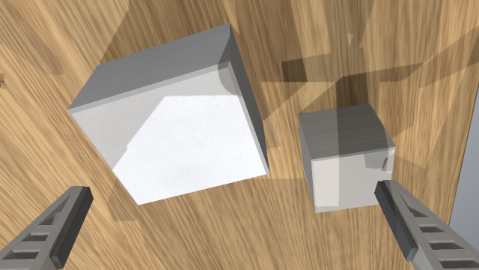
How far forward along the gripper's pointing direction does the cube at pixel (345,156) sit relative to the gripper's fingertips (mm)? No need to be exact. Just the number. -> 7
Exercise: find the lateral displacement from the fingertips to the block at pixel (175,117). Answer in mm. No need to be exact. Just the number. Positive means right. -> -18
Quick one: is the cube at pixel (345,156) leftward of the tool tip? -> Nope.
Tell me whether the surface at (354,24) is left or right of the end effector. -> right
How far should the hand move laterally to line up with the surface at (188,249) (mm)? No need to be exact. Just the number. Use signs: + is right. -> -28
